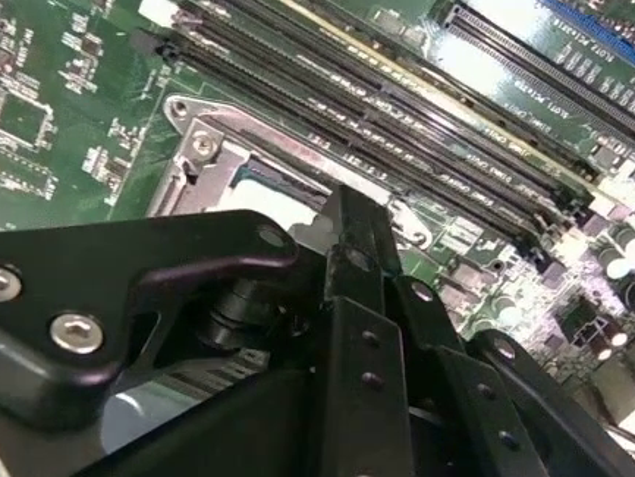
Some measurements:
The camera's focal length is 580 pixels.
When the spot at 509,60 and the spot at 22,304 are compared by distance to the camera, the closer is the spot at 22,304.
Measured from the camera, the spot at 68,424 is 7 cm away.
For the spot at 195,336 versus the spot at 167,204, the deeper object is the spot at 167,204.
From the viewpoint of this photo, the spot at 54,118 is 20 cm away.
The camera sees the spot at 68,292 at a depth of 7 cm.
